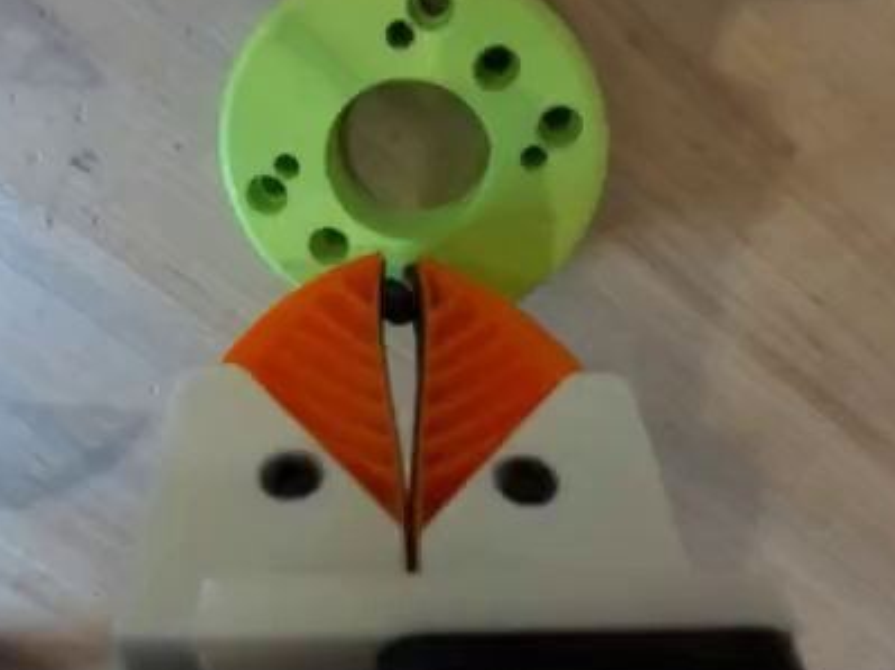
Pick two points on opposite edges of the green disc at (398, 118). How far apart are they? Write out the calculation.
Real span ≈ 9.3 cm
Endpoints: (222, 108), (607, 132)
Span in pixels = √((607 - 222)² + (132 - 108)²) = 386 px
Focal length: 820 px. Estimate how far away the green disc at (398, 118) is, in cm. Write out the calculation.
Distance from the camera = focal length · real span / span in pixels = 820 · 9.3 / 386 = 19.8 cm
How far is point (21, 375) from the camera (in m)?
0.25
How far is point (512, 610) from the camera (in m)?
0.10
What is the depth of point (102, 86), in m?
0.21
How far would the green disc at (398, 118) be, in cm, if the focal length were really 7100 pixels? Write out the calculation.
Distance from the camera = focal length · real span / span in pixels = 7100 · 9.3 / 386 = 171.1 cm
